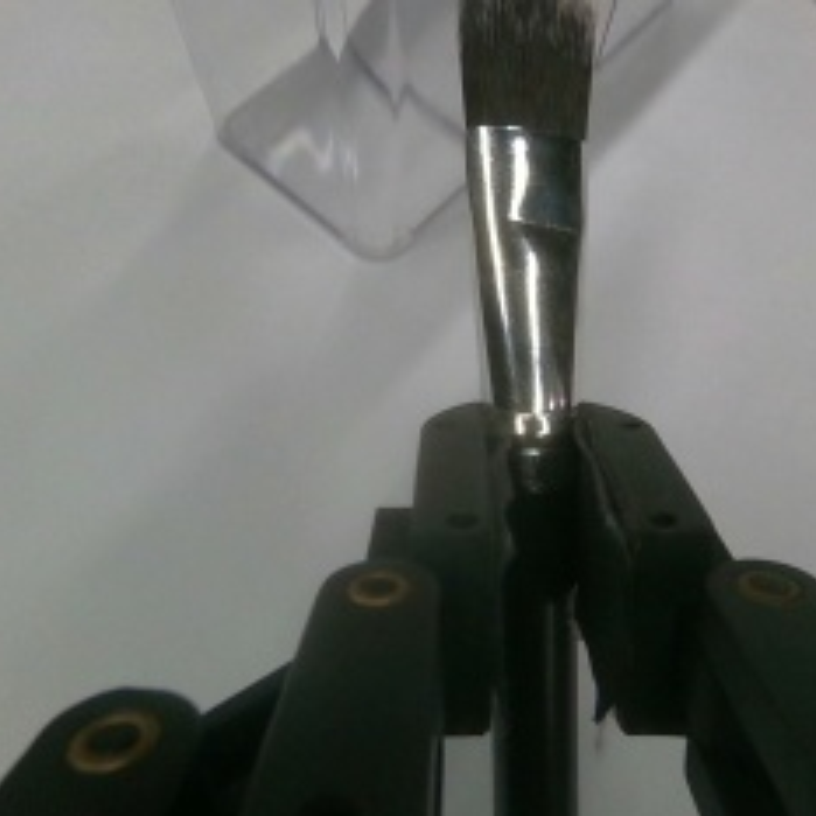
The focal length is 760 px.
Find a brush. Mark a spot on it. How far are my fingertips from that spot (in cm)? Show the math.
Where the fingertips would meet: at (524, 471), depth ≈ 11.4 cm
Brush: at (527, 337), depth ≈ 8.3 cm
Forward = object depth - fingertip depth = 8.3 - 11.4 = -3.1 cm
Right of the fingertips ≈ -0.2 cm
Down from the fingertips ≈ -1.6 cm
Straight-line distance = √(forward² + right² + down²) = √((-3.1)² + (-0.2)² + (-1.6)²) = 3.5 cm
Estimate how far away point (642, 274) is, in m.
0.181
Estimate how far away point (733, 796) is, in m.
0.064
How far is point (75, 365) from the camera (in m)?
0.164
